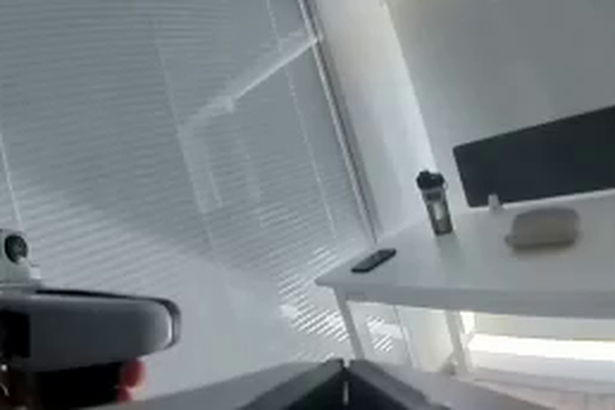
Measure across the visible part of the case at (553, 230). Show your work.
Physical span ≈ 16.1 cm
Edge pixels: (508, 230), (578, 230)
Apparent span = 578 − 508 = 70 px
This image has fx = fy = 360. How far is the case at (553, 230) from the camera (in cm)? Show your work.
Distance = focal length × physical span / apparent span = 360 × 16.1 / 70 = 82.8 cm
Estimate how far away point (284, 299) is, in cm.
105.4
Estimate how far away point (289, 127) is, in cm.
118.4
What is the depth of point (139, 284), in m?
0.791
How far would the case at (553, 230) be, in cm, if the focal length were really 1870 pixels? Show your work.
Distance = focal length × physical span / apparent span = 1870 × 16.1 / 70 = 430.1 cm
